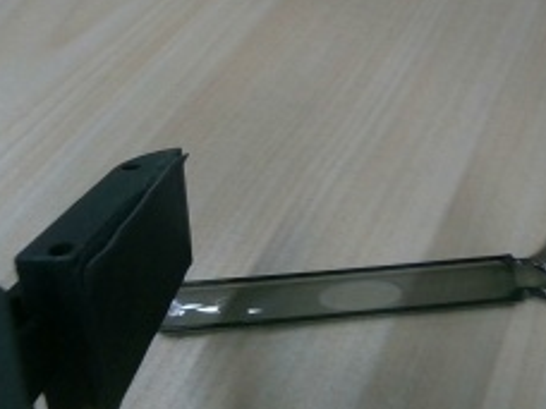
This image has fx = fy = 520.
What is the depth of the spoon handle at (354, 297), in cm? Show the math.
Real size ≈ 1.1 cm
Opposite edges: (352, 268), (356, 314)
Size in the image = √((356 - 352)² + (314 - 268)²) = 46 px
Depth = focal length · real size / size in the image = 520 · 1.1 / 46 = 12.4 cm
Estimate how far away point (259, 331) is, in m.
0.120
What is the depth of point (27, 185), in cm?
14.2
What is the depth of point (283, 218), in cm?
13.6
